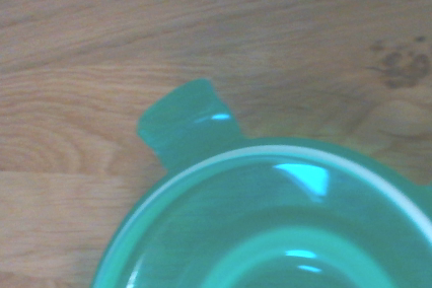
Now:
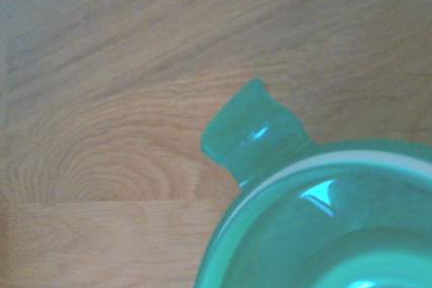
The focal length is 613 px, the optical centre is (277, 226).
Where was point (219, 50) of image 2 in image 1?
[145, 45]
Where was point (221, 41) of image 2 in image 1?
[148, 37]
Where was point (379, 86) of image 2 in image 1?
[290, 97]
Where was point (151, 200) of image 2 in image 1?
[59, 173]
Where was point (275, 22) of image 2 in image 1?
[202, 30]
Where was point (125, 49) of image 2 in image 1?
[43, 29]
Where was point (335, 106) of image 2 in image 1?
[250, 108]
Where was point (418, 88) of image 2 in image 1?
[321, 102]
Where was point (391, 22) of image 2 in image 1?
[304, 47]
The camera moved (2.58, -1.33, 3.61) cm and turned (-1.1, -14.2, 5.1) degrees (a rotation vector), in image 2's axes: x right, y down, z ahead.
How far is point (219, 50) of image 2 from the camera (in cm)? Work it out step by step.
Match in image 1: (145, 45)
Lens distortion: small
Without the rotation = (145, 45) rotated by (1.1, 14.2, -5.1) degrees = (283, 42)
Shift in x = 283 - 219 = 64 px
Pixels from centre = 283 - 277 = 6 px
Depth = (focal length * move right - pixels from centre * move ahead) / shift = (613 * 2.58 - 6 * 3.61) / 64 = (1581.54 - 21.66) / 64 = 1559.88 / 64 = 24.4 cm
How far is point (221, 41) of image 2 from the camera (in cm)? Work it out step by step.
Match in image 1: (148, 37)
Lens distortion: small
Without the rotation = (148, 37) rotated by (1.1, 14.2, -5.1) degrees = (285, 34)
Shift in x = 285 - 221 = 64 px
Pixels from centre = 285 - 277 = 8 px
Depth = (focal length * move right - pixels from centre * move ahead) / shift = (613 * 2.58 - 8 * 3.61) / 64 = (1581.54 - 28.88) / 64 = 1552.66 / 64 = 24.3 cm
